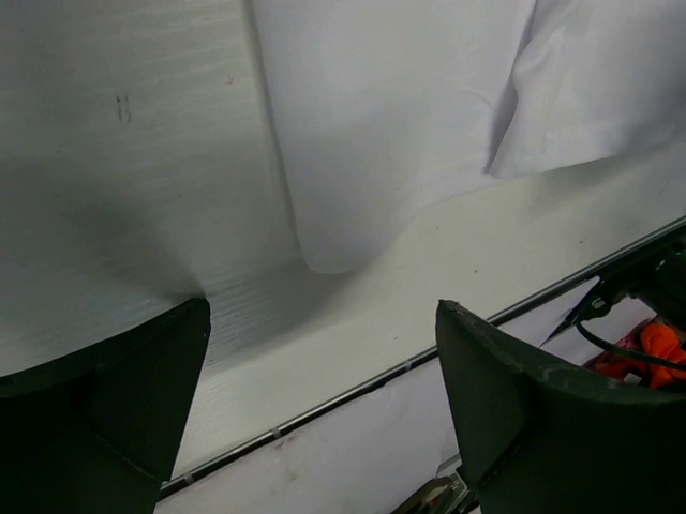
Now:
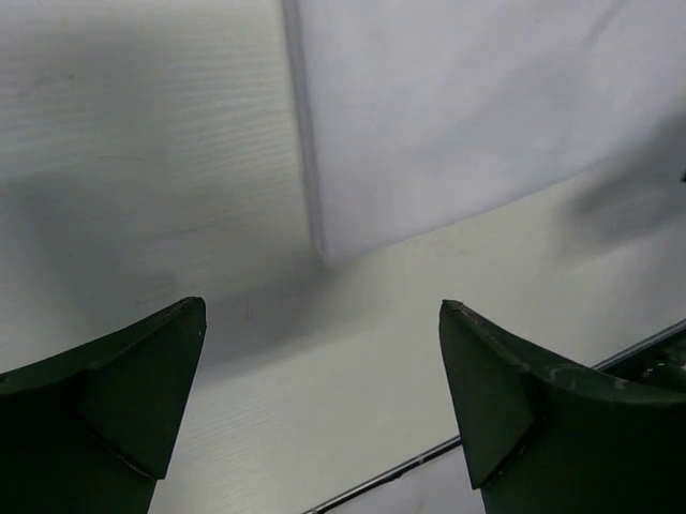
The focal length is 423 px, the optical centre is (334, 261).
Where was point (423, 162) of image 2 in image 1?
out of view
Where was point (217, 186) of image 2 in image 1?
out of view
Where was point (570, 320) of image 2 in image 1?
[608, 192]
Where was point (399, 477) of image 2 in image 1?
[381, 386]
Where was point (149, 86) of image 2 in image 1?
out of view
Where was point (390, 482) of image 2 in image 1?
[371, 393]
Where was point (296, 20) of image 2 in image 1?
out of view
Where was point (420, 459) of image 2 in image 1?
[408, 365]
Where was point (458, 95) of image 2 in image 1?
out of view
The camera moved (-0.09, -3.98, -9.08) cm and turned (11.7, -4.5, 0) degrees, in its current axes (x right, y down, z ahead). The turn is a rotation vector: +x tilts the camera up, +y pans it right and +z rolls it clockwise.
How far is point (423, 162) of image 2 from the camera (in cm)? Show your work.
Same point in image 1: out of view, so can't triangulate
Estimated depth ~ 19.6 cm
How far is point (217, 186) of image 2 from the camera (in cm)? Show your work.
Same point in image 1: out of view, so can't triangulate
Estimated depth ~ 15.9 cm
